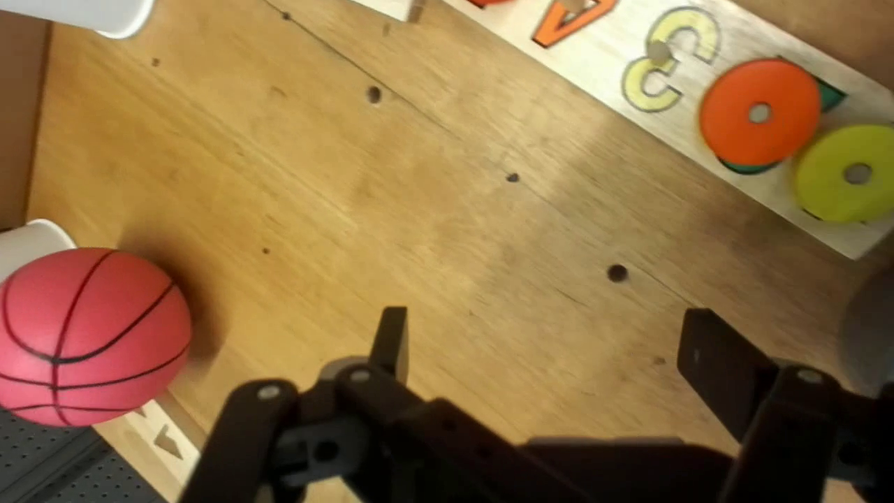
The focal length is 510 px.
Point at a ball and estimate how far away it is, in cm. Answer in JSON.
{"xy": [91, 334], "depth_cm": 30.1}
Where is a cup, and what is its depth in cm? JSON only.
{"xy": [31, 242], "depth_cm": 40.6}
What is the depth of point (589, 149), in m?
0.240
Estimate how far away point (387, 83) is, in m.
0.271
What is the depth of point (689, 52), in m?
0.205
